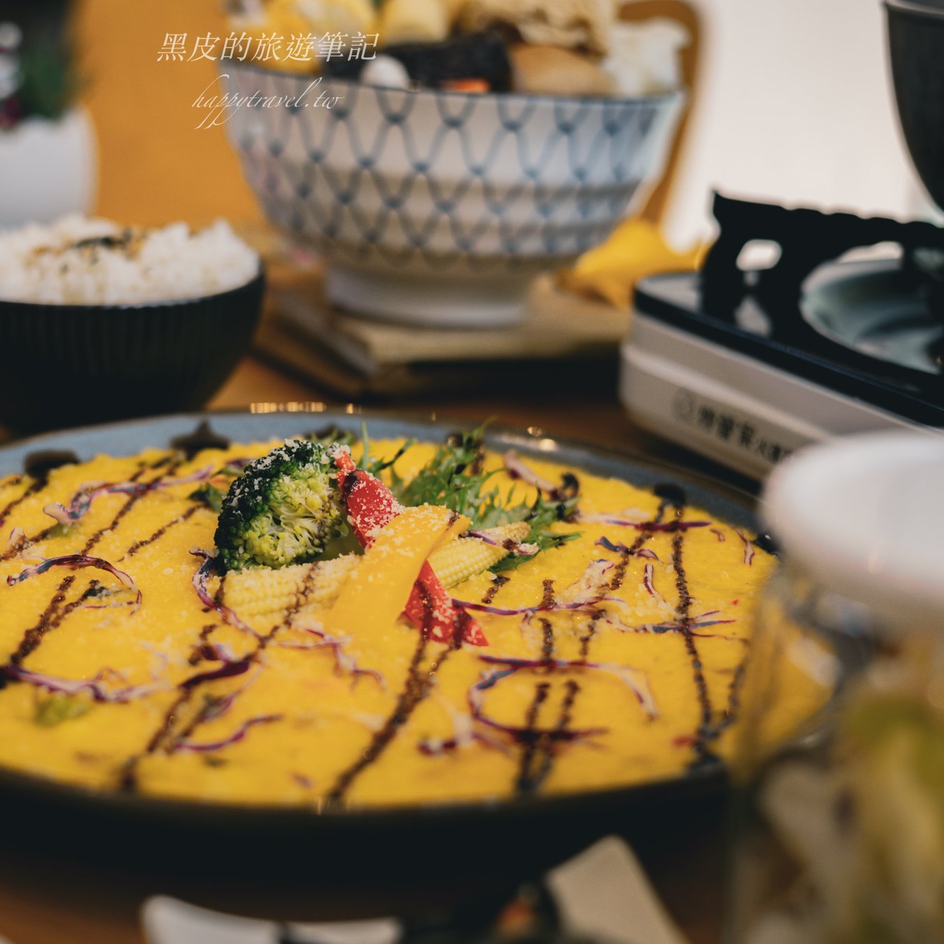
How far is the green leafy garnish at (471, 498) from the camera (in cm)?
64.2
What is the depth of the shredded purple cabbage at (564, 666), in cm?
56.8
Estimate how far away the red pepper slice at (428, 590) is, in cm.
59.5
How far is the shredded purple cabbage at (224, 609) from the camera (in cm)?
60.0
